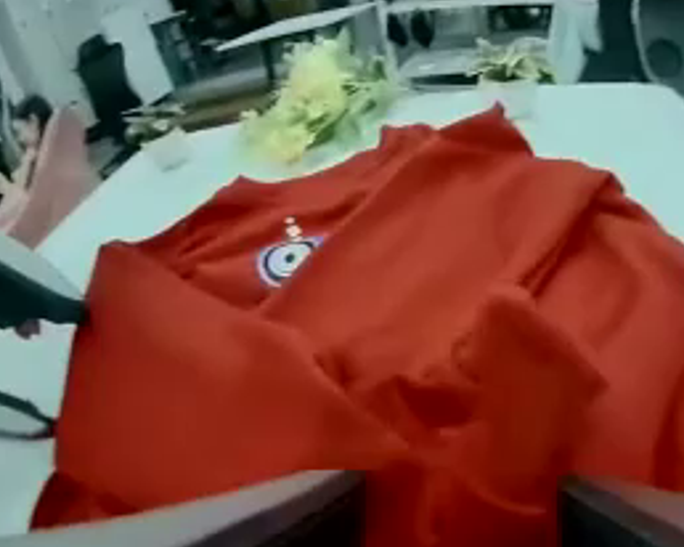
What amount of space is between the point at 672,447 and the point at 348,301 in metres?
0.177

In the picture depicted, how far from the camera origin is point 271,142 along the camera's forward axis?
16.49 inches

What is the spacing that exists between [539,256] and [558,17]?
2.409 meters

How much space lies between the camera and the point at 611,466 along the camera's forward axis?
122mm

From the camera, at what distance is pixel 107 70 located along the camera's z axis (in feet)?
10.525

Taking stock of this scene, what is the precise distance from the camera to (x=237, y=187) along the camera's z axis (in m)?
0.368

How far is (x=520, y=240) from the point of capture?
210 millimetres

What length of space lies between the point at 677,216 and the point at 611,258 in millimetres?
98

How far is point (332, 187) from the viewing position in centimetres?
33.7

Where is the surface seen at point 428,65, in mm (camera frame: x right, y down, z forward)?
(597, -1599, 2822)

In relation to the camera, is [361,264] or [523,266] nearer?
[523,266]

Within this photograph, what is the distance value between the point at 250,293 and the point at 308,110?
0.769ft

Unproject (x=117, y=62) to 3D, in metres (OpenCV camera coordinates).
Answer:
(-2.010, -1.782, 3.218)

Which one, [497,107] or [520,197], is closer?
[520,197]

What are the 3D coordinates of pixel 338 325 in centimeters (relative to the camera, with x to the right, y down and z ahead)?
(-0.3, 2.8, 22.1)

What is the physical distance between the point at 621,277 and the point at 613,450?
9.6 centimetres

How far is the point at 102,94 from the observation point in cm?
328.0

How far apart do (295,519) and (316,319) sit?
159mm

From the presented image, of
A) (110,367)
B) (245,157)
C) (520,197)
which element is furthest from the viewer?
(245,157)

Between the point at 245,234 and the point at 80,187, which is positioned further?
the point at 80,187

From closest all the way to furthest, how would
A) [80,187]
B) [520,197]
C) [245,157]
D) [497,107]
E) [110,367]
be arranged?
[110,367] → [520,197] → [497,107] → [245,157] → [80,187]

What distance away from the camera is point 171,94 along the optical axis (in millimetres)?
4396

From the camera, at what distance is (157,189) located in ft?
1.671
